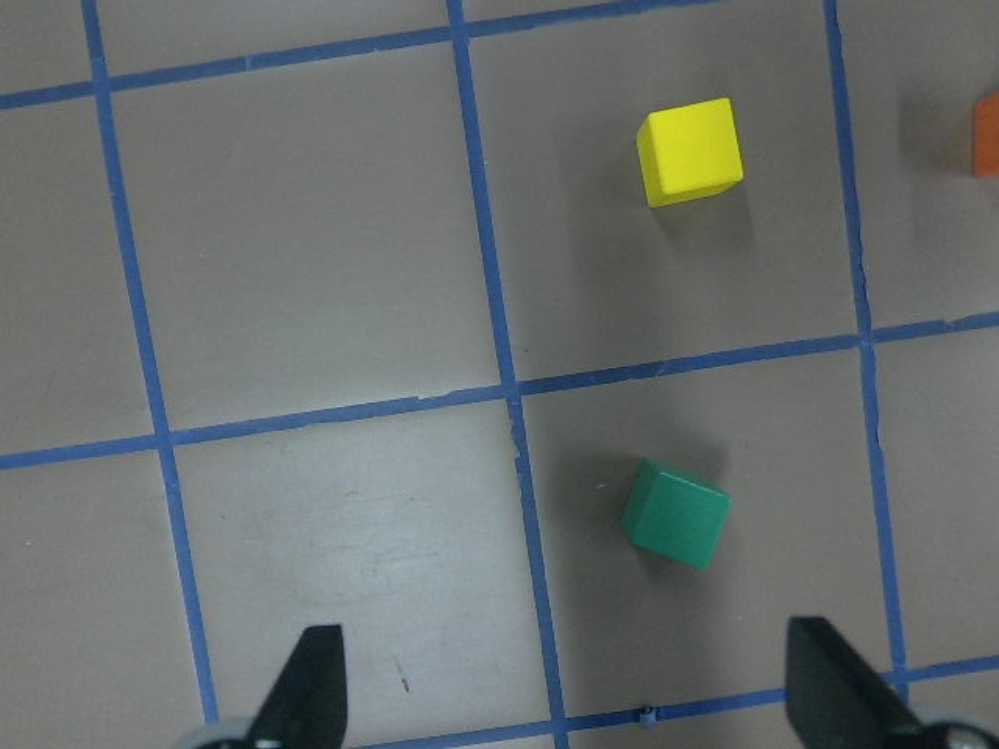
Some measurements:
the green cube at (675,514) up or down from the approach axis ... down
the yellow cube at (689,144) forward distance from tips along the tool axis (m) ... 0.29
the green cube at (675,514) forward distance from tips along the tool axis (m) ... 0.28
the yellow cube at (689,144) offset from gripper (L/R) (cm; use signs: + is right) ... +10
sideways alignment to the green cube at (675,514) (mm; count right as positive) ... +93
